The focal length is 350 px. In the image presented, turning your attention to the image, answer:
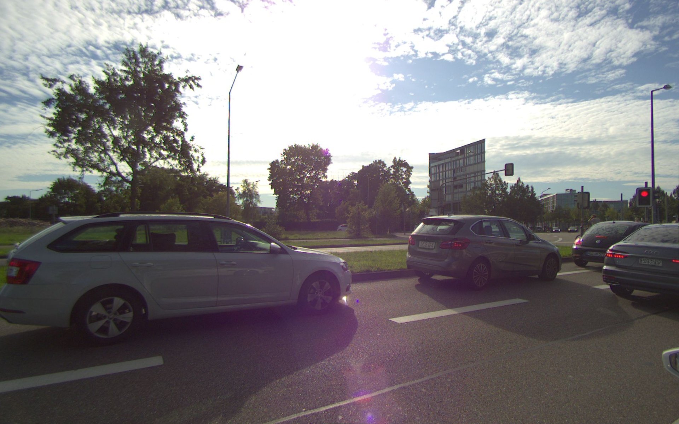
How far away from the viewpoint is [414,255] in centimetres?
790

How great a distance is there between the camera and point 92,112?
17525 millimetres

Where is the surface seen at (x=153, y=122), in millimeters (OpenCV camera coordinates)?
(-9816, -4633, 18125)

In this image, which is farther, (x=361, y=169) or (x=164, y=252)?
(x=361, y=169)

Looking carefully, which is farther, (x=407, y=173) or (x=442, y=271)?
(x=407, y=173)

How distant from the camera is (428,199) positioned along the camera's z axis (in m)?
34.8

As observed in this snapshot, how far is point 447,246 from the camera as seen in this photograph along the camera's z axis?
7.24 m

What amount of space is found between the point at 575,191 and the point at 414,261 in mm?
17988

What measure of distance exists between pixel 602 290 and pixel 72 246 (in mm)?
8564

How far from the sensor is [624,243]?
256 inches

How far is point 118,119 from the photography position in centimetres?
1906

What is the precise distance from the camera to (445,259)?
724 centimetres

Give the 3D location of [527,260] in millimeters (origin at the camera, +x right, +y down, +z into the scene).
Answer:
(4401, 1050, 8255)

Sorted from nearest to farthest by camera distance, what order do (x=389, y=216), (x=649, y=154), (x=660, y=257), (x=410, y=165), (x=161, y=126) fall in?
(x=660, y=257)
(x=161, y=126)
(x=649, y=154)
(x=389, y=216)
(x=410, y=165)

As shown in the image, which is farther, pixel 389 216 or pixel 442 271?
pixel 389 216

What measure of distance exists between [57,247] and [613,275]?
8.60 metres

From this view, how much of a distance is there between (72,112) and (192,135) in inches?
246

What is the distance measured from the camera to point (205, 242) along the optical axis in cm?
453

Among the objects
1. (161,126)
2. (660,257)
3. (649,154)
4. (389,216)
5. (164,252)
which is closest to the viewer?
(164,252)

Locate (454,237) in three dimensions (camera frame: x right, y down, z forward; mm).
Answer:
(2337, 470, 7263)

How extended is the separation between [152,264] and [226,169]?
1870 cm

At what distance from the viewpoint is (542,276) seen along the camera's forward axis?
869cm

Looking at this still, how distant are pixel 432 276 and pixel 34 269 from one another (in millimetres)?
7450
